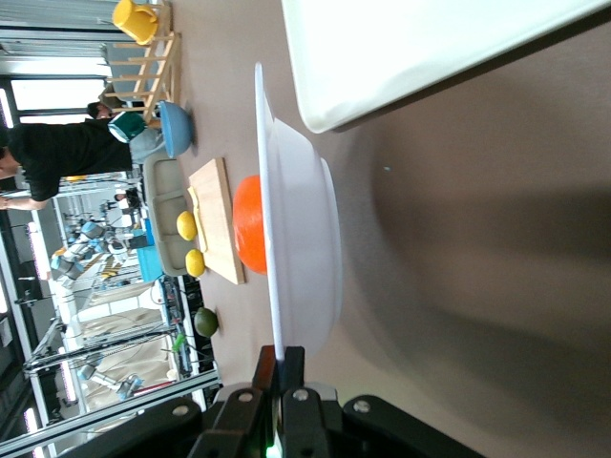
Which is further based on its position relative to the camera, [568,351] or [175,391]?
[175,391]

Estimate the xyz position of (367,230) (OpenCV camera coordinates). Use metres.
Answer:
(0.049, 0.000, 0.305)

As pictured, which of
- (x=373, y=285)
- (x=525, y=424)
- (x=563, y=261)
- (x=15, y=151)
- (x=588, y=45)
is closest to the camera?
(x=588, y=45)

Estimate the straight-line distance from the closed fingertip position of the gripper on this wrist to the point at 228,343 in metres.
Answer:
0.872

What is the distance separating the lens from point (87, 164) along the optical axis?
2142mm

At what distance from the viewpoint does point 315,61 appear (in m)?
0.320

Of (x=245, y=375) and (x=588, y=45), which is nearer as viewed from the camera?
(x=588, y=45)

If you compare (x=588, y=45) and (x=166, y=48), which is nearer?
(x=588, y=45)

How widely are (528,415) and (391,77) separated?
21.5cm

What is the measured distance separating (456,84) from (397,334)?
0.186 meters

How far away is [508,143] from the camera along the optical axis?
0.182 m

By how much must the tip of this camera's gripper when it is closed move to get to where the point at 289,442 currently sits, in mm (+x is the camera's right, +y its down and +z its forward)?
(6, -9, -76)

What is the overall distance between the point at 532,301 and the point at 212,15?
0.611 m

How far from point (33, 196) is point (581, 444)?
2.581 meters

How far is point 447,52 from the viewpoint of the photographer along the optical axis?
19.9cm

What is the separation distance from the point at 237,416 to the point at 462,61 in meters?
0.193

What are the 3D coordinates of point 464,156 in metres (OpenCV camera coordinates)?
(0.088, -0.042, 0.207)

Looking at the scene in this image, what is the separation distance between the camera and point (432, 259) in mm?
243

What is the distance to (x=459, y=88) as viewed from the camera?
0.659 ft

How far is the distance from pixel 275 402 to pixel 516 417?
15.2 cm

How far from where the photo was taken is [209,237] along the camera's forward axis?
85.9 centimetres

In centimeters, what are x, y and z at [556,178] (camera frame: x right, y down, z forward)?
(11.1, -2.3, 16.4)

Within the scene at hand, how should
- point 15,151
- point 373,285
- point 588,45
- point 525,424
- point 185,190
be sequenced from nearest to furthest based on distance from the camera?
point 588,45 < point 525,424 < point 373,285 < point 185,190 < point 15,151

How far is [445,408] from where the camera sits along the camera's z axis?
25.6 cm

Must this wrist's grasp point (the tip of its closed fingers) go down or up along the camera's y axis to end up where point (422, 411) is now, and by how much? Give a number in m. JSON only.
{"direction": "down", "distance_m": 0.079}

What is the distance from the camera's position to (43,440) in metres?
1.144

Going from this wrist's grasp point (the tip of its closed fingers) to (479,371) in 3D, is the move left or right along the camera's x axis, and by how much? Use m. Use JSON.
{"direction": "right", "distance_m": 0.116}
